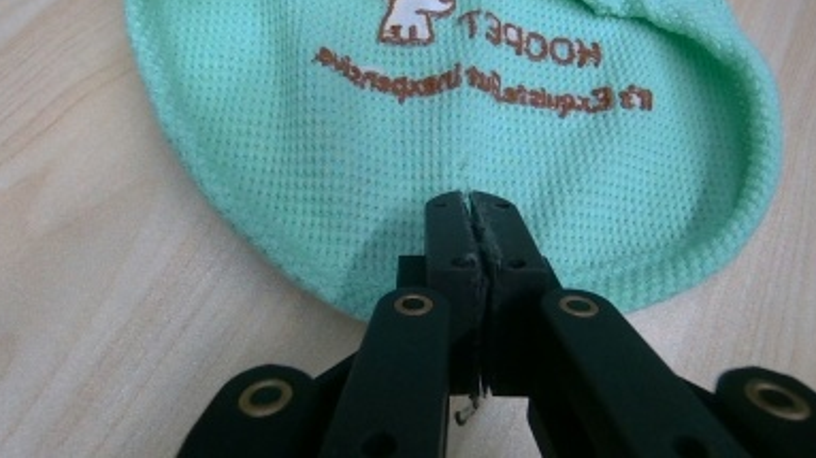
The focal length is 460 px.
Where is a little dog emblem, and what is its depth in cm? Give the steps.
Location: (410, 7)
Edges: (388, 8), (447, 16)
Span in pixels = sqrt((447 - 388)**2 + (16 - 8)**2) = 60 px
Actual span ~ 1.7 cm
Distance from the camera = focal length * actual span / span in pixels = 460 * 1.7 / 60 = 13.0 cm
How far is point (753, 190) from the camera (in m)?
0.125
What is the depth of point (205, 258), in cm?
10.7
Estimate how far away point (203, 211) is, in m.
0.110
